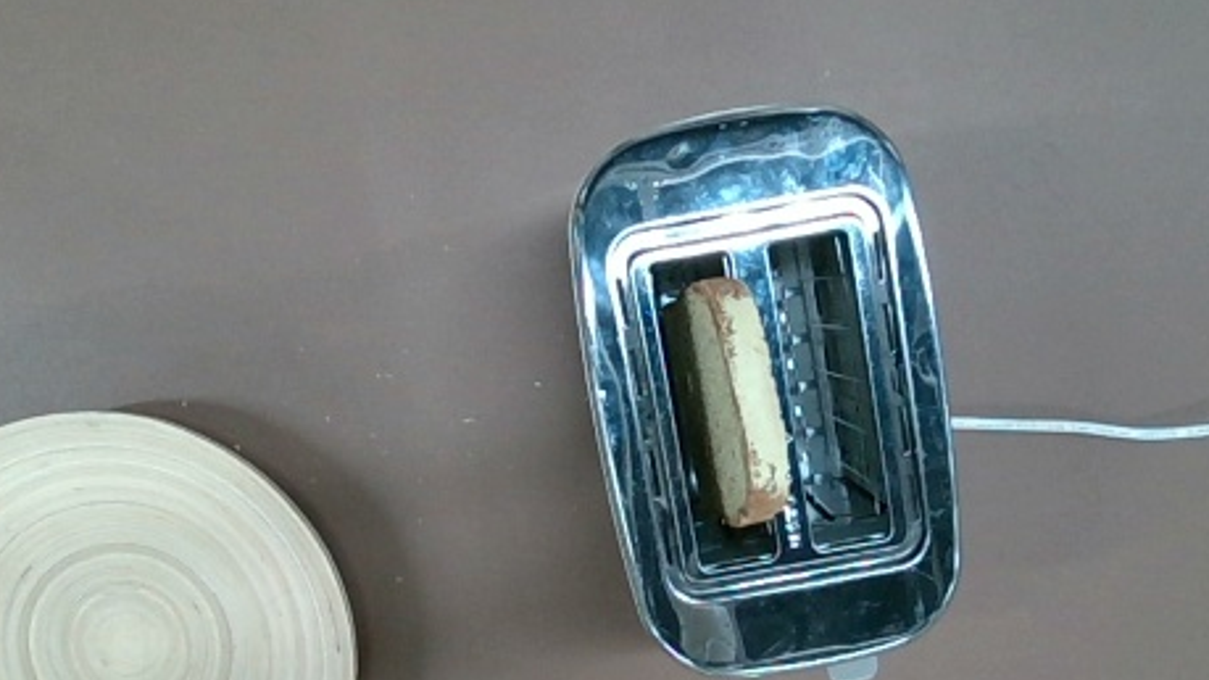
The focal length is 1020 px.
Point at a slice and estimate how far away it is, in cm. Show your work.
Pixel: (738, 396)
Edges: (713, 281), (764, 520)
Apparent span = sqrt((764 - 713)**2 + (520 - 281)**2) = 244 px
True span ~ 10.1 cm
Depth = focal length * true span / apparent span = 1020 * 10.1 / 244 = 42.2 cm
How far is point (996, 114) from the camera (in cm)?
60.5
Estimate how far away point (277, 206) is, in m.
0.608
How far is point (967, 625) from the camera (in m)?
0.649
